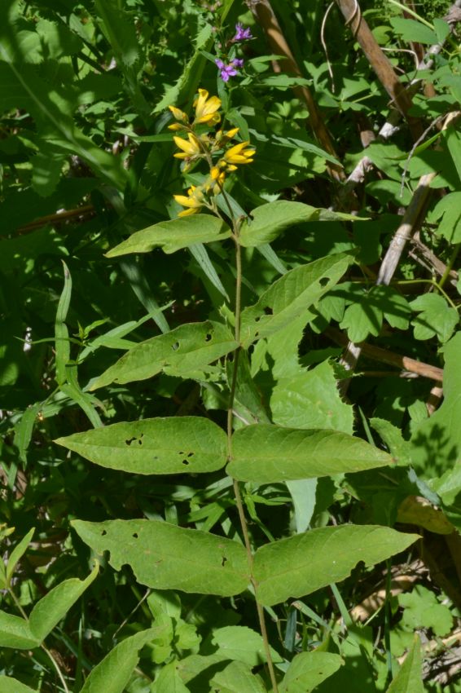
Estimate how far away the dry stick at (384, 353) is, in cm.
116.9
